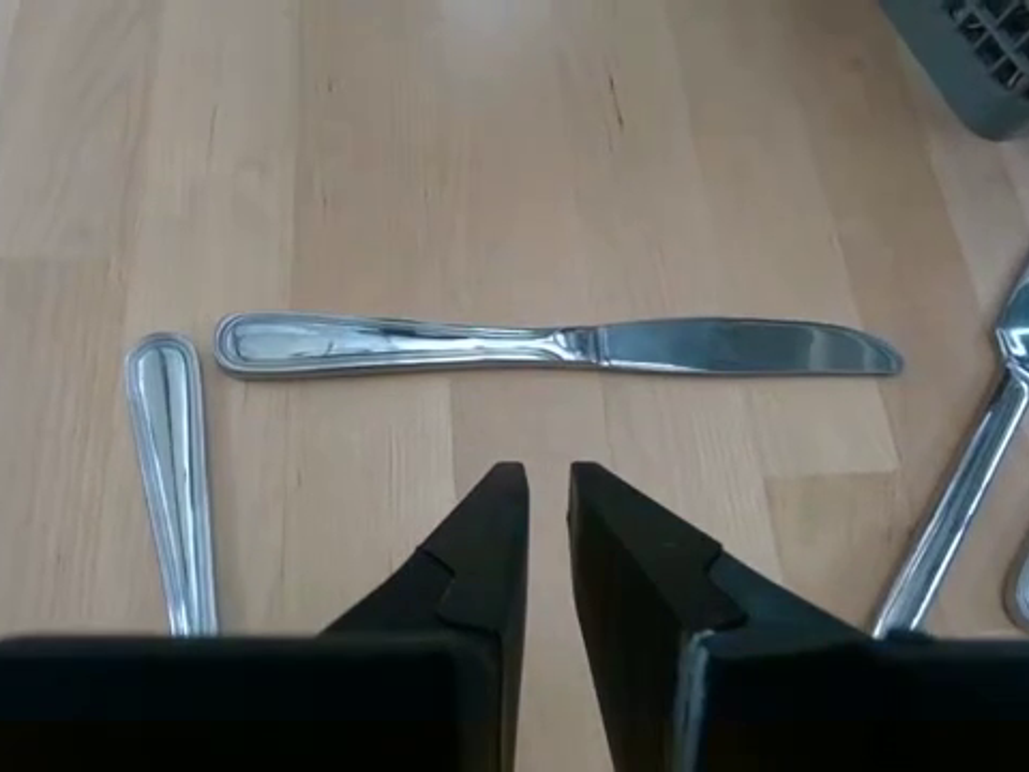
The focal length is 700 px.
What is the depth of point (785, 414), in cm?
21.7
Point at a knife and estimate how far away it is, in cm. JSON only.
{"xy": [273, 344], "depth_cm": 20.1}
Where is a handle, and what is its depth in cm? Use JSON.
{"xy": [920, 577], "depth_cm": 20.2}
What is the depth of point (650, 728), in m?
0.071
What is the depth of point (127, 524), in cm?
18.2
